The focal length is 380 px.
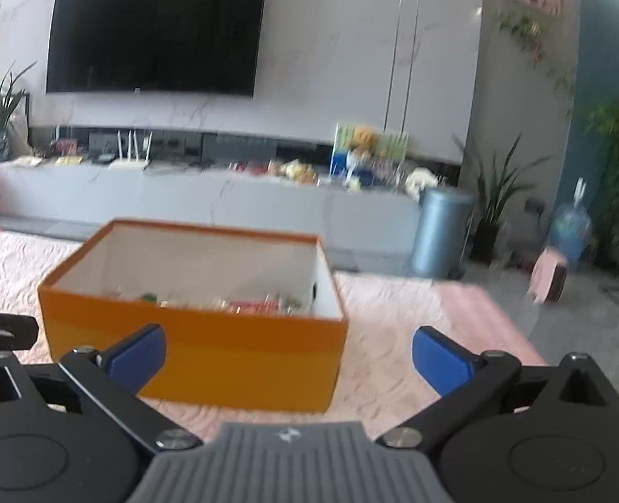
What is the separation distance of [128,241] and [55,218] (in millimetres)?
1676

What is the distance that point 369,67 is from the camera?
71.04 inches

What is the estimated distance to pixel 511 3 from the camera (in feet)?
5.53

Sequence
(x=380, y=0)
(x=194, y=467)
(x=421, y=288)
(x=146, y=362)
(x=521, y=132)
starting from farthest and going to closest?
(x=521, y=132) > (x=380, y=0) > (x=421, y=288) > (x=146, y=362) > (x=194, y=467)

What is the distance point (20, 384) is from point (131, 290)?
0.50 m

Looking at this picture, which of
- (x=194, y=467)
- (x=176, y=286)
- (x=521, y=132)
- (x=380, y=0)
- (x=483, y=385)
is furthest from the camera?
(x=521, y=132)

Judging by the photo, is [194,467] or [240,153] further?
[240,153]

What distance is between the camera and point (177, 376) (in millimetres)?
336

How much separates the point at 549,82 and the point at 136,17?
2.37m

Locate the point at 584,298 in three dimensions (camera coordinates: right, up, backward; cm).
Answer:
(151.6, -27.1, -171.0)

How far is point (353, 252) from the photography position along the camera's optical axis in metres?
1.90

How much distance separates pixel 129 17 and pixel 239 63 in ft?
2.15

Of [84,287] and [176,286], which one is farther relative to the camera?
[176,286]

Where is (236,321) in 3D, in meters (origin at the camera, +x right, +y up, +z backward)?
(-0.061, -0.059, -0.317)

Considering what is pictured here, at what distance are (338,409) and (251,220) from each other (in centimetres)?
150.9

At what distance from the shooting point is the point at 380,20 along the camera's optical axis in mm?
1704

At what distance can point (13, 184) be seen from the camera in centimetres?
164.0

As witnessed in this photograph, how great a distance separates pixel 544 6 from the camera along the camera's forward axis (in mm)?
1679

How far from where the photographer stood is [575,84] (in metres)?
1.83

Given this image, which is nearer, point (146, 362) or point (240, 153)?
point (146, 362)

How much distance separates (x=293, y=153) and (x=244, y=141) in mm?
265

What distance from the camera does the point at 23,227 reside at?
161.2cm

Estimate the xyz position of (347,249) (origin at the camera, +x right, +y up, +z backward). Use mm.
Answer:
(189, 9, -1906)
